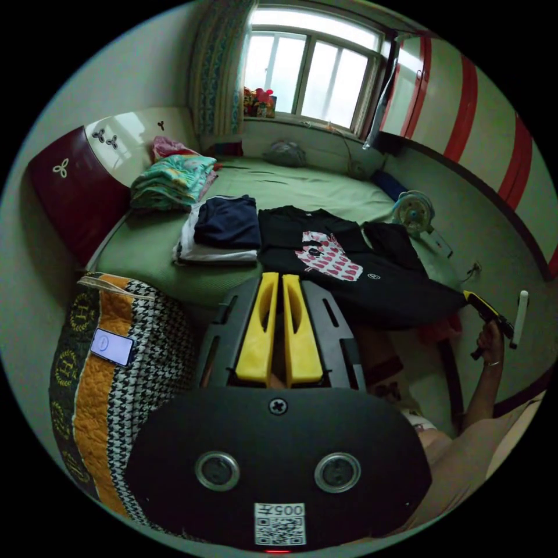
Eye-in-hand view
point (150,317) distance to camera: 50.3 centimetres
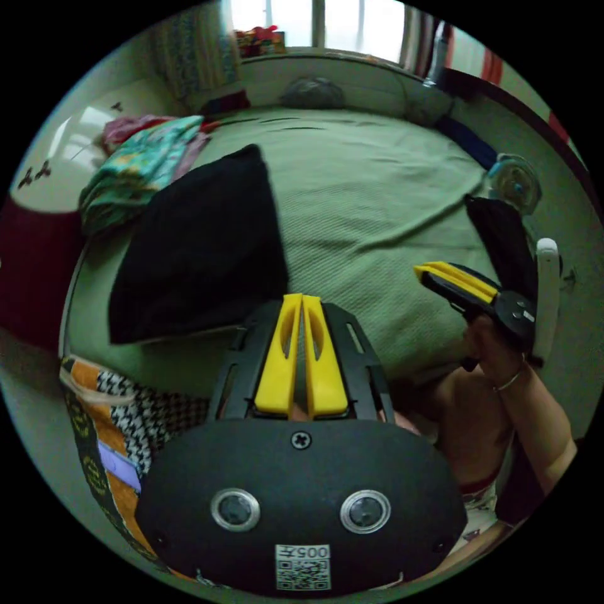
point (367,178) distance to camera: 46.2 centimetres
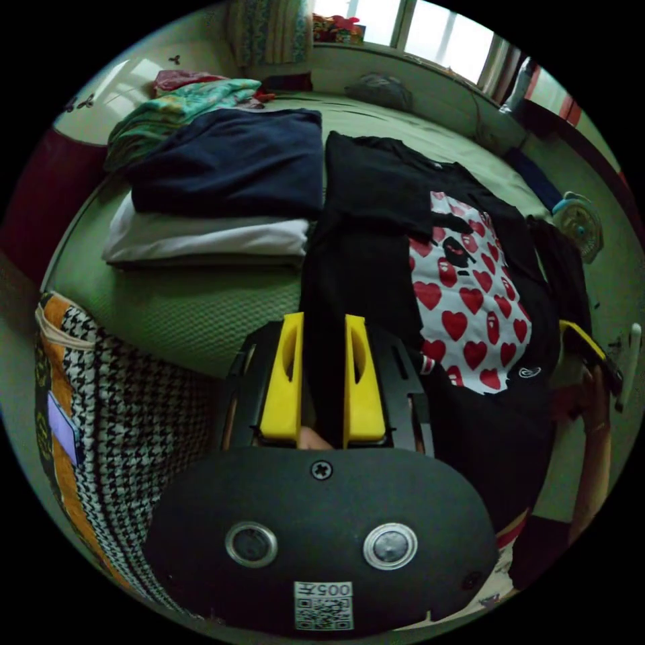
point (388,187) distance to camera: 30.5 centimetres
